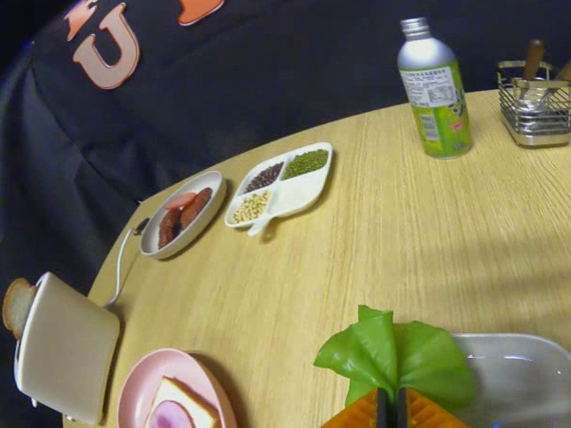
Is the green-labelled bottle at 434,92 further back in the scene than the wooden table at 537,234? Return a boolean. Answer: True
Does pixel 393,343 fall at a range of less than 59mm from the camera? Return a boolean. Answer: False
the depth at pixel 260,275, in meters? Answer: Around 0.34m
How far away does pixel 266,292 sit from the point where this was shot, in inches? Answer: Around 13in
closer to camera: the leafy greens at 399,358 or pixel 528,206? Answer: The leafy greens at 399,358
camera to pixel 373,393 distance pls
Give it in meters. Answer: Around 0.11m
